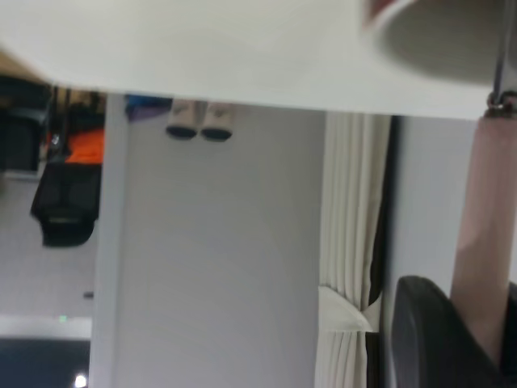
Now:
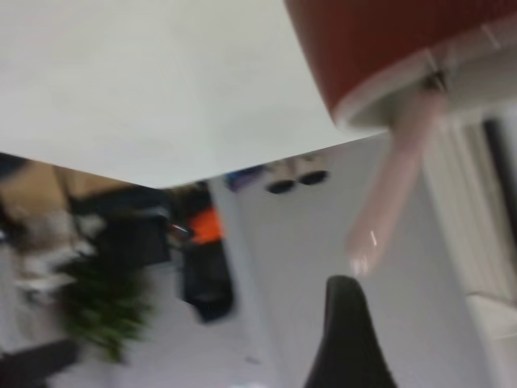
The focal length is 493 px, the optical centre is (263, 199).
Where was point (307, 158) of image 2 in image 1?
[217, 112]
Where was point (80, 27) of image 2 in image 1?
out of view
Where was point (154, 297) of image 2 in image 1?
[3, 203]
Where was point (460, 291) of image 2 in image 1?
[313, 282]
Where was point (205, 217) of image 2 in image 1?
[87, 139]
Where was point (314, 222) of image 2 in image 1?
[202, 179]
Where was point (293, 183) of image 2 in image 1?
[195, 133]
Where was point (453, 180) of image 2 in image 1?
[342, 181]
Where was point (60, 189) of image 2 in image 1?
out of view
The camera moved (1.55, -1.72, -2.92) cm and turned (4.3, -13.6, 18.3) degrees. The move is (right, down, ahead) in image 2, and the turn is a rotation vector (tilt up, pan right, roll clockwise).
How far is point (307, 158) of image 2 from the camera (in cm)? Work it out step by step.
In image 1: (217, 112)
Lens distortion: small
Corrected for the turn = (217, 112) rotated by (-4.3, 13.6, -18.3) degrees = (314, 149)
Shift in y = 149 − 158 = -9 px, too small to triangulate
Estimated depth ≈ 141.7 cm
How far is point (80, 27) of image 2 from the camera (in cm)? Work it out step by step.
In image 1: out of view, so can't triangulate
Estimated depth ≈ 23.7 cm
